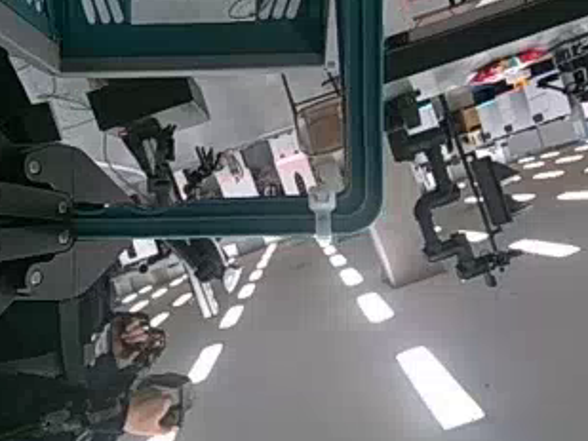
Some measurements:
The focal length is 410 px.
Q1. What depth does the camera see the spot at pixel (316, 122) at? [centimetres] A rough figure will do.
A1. Looks like 310 centimetres.

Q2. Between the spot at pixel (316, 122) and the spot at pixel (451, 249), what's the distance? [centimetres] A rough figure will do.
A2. They're about 171 centimetres apart.

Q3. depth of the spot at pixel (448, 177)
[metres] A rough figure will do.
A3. Maybe 1.67 metres.

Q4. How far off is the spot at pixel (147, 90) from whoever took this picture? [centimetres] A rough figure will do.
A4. About 239 centimetres from the camera.

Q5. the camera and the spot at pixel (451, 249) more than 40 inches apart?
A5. yes

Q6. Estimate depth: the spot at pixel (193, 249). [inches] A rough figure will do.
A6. 95 inches.

